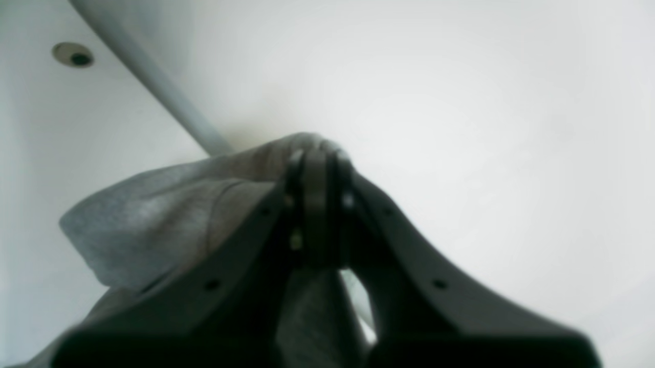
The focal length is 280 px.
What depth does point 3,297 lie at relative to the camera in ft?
1.053

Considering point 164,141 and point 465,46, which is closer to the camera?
point 465,46

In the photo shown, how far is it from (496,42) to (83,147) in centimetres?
69.7

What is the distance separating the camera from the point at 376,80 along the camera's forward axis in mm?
497

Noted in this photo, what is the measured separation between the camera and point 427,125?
1.631ft

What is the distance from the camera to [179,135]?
63.9 cm

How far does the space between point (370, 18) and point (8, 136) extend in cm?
59.5

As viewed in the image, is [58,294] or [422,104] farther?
[422,104]

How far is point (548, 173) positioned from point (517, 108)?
0.122 meters

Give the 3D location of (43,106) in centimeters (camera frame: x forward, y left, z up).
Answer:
(47.5, 49.1, 13.5)

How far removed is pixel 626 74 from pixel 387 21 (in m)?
0.349

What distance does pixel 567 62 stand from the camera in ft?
1.320

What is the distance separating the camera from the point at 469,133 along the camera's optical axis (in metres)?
0.478

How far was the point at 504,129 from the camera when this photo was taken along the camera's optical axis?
1.506 ft

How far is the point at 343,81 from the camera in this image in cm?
51.8

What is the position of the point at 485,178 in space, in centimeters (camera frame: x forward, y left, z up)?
(49.8, -28.0, 1.0)

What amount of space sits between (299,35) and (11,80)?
1.623ft

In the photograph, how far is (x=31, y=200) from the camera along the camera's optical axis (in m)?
0.393

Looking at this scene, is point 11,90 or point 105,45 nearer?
point 11,90

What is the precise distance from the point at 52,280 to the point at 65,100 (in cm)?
33.8

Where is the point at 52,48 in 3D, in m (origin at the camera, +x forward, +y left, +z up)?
(0.548, 0.548, 0.271)
